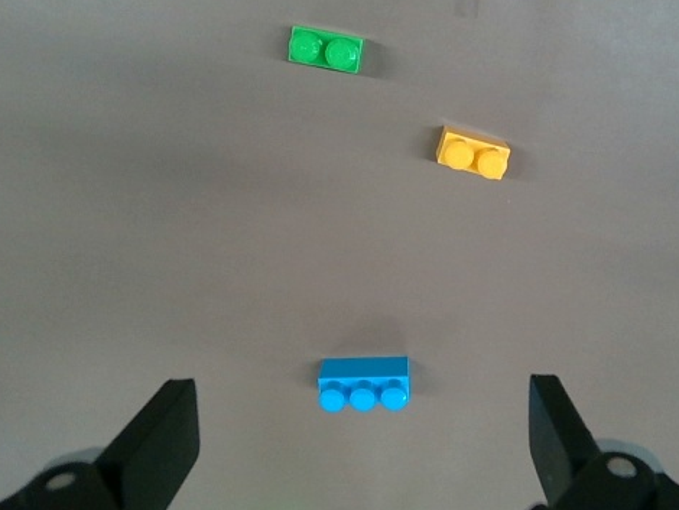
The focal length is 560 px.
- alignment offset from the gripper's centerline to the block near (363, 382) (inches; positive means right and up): (-1.2, -7.4)
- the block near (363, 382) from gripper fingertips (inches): 17.5
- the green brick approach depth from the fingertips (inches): 13.1
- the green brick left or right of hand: left
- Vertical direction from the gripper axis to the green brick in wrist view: up
